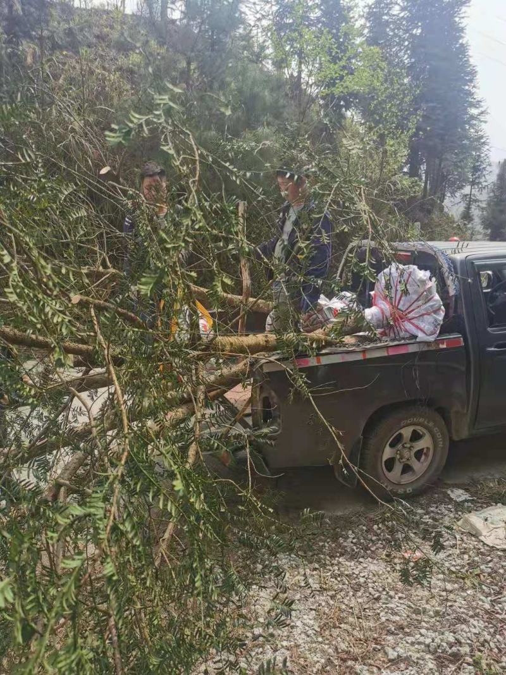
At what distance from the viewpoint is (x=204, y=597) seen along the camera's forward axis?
167 centimetres

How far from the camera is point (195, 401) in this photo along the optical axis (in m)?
2.17

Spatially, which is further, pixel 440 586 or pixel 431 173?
pixel 431 173

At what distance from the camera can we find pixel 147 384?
5.62ft

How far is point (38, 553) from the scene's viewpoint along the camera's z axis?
1284 millimetres

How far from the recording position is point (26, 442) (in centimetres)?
235

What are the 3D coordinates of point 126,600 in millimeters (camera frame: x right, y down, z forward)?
(-381, 794, 1431)

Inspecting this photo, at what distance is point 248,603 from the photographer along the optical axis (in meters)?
2.60

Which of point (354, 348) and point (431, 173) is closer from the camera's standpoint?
point (354, 348)

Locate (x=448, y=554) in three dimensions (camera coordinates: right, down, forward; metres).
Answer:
(1.23, 1.36, 2.98)

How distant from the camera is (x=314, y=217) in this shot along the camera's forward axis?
8.41 ft

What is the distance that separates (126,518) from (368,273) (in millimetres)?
1667

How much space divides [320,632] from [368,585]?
47 cm

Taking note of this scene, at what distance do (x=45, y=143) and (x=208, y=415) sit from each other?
2.91 metres

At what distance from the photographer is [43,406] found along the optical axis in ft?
6.56

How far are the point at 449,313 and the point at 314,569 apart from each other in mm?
2147

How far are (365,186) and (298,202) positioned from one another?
0.40m

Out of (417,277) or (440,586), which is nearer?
(440,586)

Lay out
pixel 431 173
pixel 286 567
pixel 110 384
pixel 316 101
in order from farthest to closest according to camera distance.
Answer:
pixel 431 173, pixel 316 101, pixel 286 567, pixel 110 384

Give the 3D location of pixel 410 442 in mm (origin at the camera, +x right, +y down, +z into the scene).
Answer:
(1209, 804, 3633)

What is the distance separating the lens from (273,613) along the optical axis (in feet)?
8.55

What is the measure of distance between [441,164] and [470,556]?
20034 mm

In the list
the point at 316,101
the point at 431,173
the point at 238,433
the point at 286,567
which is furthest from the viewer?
the point at 431,173
